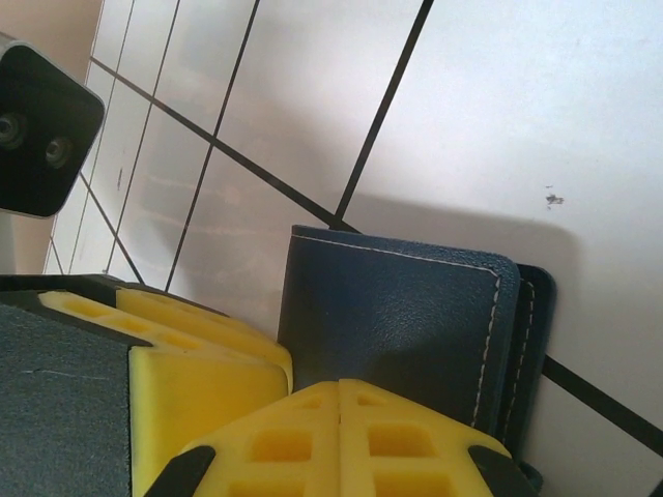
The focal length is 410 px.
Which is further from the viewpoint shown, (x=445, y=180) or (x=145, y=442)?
(x=445, y=180)

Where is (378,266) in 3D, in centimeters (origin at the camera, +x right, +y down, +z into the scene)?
(1.2, 0.3, 10.3)

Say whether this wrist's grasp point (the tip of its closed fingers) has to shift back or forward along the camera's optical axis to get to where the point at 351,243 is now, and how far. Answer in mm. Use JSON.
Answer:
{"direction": "forward", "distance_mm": 18}

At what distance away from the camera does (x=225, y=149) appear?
0.19m

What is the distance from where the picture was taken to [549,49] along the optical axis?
0.296 ft

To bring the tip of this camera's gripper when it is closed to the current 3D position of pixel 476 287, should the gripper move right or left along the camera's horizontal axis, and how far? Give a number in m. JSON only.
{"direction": "right", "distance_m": 0.027}

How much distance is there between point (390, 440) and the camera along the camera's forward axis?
7.1 centimetres

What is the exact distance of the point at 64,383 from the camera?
0.262 feet

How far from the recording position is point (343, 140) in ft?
0.44

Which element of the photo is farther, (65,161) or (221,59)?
(221,59)

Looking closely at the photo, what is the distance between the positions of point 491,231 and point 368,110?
0.06m

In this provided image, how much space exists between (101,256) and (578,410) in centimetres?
32.6

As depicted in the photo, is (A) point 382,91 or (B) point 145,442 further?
(A) point 382,91

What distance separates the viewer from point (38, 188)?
0.12 m

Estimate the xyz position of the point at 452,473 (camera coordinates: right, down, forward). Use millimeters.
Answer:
(17, 31, 57)

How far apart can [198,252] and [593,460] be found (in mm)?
173

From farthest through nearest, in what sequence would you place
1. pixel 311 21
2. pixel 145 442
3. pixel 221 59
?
1. pixel 221 59
2. pixel 311 21
3. pixel 145 442

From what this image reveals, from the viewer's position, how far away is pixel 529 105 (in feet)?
0.30

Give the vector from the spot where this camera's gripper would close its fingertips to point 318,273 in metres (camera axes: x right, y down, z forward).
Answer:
(-0.006, -0.028, 0.027)

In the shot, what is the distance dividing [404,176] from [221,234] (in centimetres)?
10.0

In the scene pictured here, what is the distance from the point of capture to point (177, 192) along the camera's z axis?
22.4cm

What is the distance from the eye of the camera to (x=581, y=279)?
8.2cm

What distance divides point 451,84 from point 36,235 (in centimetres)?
54.5

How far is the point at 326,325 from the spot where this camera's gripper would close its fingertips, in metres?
0.03

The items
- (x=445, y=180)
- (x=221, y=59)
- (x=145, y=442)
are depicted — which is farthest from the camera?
(x=221, y=59)

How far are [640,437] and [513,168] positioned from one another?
0.191 feet

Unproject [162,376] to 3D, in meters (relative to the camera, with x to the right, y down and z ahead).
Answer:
(-0.034, 0.025, 0.082)
